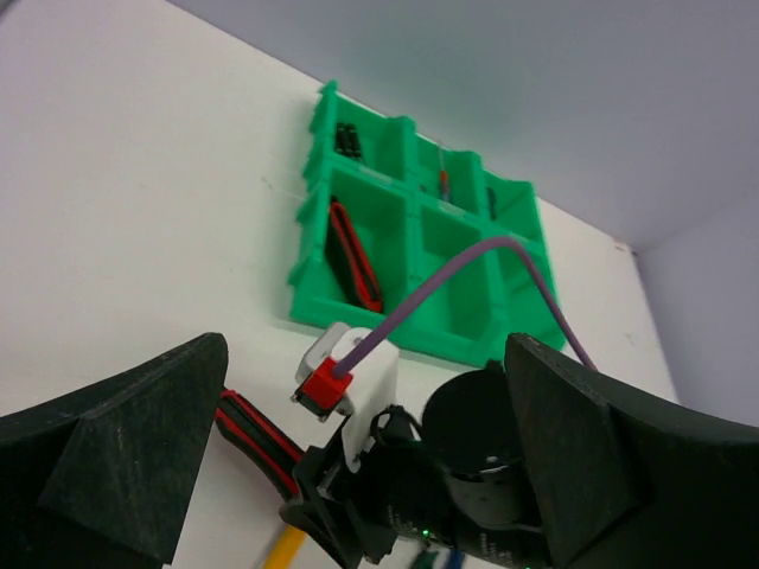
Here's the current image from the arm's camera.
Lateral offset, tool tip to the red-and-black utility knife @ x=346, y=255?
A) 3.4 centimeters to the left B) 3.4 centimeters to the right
A) 3.4 centimeters to the left
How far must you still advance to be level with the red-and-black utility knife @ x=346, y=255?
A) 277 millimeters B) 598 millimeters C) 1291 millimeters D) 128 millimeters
A) 277 millimeters
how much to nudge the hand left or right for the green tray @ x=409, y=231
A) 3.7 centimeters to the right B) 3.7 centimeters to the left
A) 3.7 centimeters to the right
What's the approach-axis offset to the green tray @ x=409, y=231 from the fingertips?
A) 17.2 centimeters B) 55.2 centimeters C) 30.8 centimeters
C) 30.8 centimeters
